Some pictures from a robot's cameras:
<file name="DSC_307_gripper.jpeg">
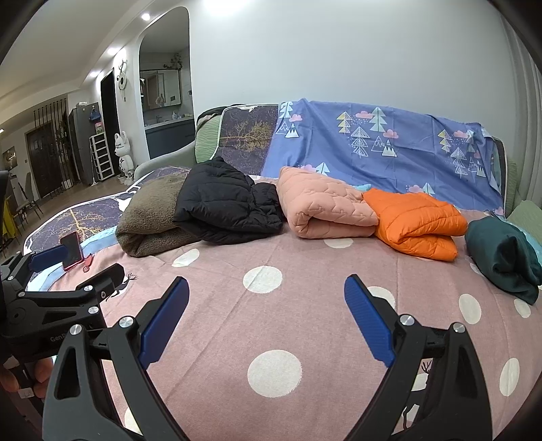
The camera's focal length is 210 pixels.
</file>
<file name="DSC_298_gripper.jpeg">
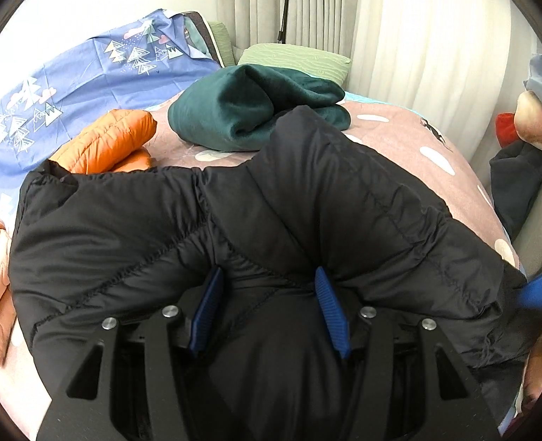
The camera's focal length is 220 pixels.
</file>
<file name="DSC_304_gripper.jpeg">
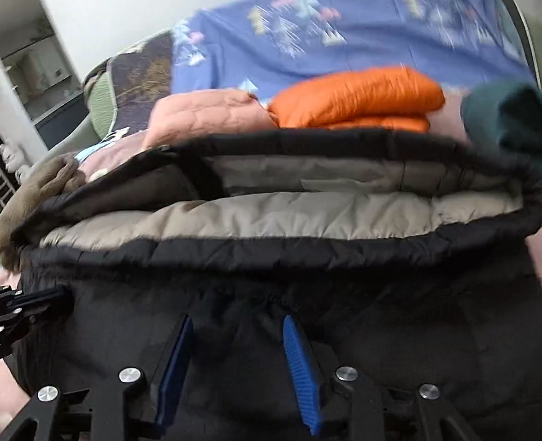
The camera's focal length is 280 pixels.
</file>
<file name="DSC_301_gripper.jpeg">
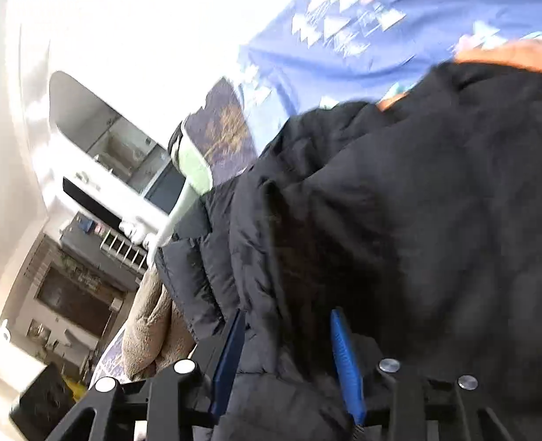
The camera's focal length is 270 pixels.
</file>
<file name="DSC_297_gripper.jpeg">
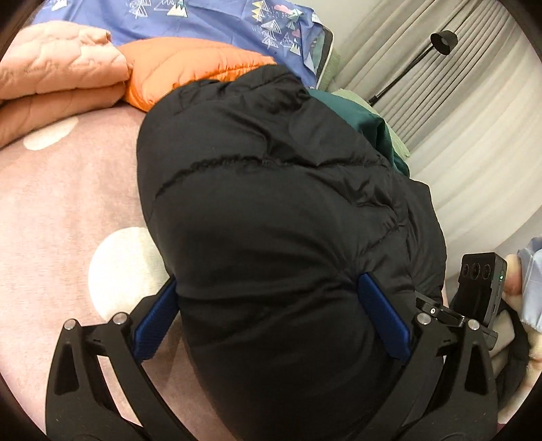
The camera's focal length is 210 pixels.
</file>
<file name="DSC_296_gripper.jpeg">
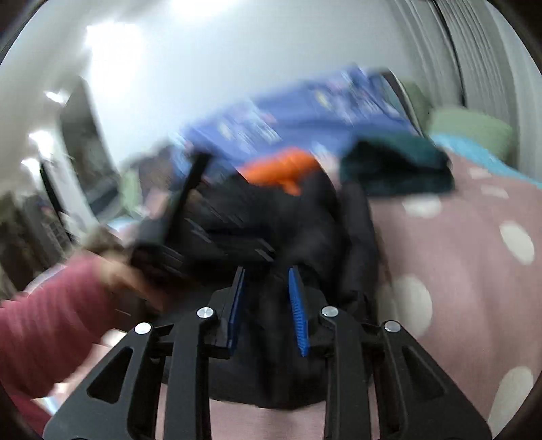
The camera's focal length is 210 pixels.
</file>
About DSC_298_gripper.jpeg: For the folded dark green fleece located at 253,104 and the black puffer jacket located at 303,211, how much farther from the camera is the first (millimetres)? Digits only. 125
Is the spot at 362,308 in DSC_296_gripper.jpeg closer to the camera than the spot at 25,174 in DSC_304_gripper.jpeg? yes
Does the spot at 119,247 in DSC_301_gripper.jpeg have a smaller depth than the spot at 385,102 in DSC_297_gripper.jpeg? no
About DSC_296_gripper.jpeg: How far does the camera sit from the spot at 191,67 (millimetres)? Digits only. 1124
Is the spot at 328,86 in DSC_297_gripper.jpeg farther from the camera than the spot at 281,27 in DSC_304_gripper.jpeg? yes
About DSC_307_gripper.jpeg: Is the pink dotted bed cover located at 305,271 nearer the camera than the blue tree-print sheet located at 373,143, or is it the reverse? pink dotted bed cover
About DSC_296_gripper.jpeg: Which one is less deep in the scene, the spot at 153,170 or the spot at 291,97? spot at 291,97
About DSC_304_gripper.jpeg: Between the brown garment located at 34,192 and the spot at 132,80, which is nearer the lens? brown garment located at 34,192
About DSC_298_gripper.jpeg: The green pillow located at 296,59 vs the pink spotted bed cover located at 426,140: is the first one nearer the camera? no
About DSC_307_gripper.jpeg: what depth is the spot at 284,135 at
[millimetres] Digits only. 1050
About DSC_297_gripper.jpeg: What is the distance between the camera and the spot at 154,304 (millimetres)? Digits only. 77
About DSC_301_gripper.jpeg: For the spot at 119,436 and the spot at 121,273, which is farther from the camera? spot at 121,273
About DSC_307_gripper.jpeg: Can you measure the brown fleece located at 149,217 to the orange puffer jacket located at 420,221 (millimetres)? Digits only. 596
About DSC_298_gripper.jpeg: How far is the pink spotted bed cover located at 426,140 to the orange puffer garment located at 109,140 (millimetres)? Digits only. 506
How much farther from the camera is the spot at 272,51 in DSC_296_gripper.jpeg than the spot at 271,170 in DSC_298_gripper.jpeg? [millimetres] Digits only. 885
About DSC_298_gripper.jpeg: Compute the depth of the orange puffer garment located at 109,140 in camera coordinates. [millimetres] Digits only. 196
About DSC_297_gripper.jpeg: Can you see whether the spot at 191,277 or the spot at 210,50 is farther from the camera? spot at 210,50
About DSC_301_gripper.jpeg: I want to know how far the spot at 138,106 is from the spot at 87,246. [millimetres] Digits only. 2772
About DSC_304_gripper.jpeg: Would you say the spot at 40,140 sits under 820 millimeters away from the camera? no
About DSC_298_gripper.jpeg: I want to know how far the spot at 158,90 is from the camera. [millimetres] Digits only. 684
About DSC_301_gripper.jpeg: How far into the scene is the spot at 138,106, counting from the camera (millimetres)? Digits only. 1556
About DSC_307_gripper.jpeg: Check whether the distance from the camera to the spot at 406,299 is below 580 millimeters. yes
